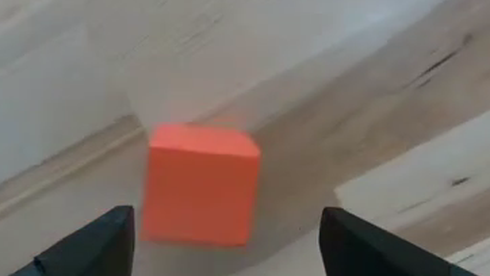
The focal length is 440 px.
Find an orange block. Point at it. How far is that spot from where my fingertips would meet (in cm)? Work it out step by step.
Where the fingertips would meet: pixel (235, 229), depth ≈ 11.0 cm
Orange block: pixel (199, 187), depth ≈ 11.6 cm
Forward = object depth - fingertip depth = 11.6 - 11.0 = 0.6 cm
Right of the fingertips ≈ -0.9 cm
Down from the fingertips ≈ -1.0 cm
Straight-line distance = √(forward² + right² + down²) = √(0.6² + (-0.9)² + (-1.0)²) = 1.5 cm
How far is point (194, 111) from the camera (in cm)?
14.2
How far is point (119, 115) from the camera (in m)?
0.14
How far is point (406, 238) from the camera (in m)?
0.15
